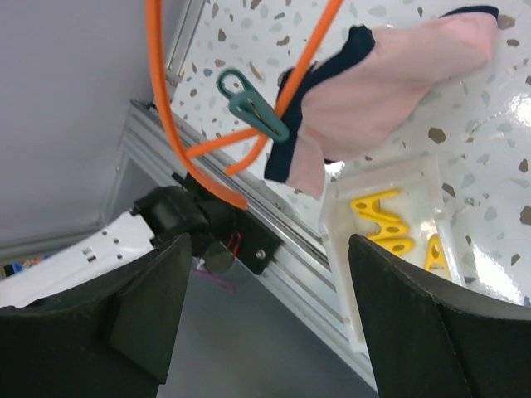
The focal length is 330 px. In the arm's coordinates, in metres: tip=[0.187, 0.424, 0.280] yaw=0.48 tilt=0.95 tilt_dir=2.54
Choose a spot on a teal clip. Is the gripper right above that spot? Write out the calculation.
Teal clip: pixel (253, 109)
Where the gripper would land: (400, 205)
Offset right in the picture ≈ -0.031 m
Offset up in the picture ≈ 0.069 m
Picture right, in the arm's axes = (cos(yaw), sin(yaw)) = (cos(0.48), sin(0.48)) = (0.887, 0.462)
Picture up, in the arm's axes = (-sin(yaw), cos(yaw)) = (-0.462, 0.887)
Move = offset right * picture right + offset up * picture up = -0.031 * (0.887, 0.462) + 0.069 * (-0.462, 0.887) = (-0.059, 0.047) m
Goal = tip + move = (0.187, 0.424) + (-0.059, 0.047) = (0.128, 0.471) m
Length of the move = sqrt((-0.059)^2 + 0.047^2) = 0.075 m
Lined up (within 0.02 m)? 0.075 >= 0.02, so no
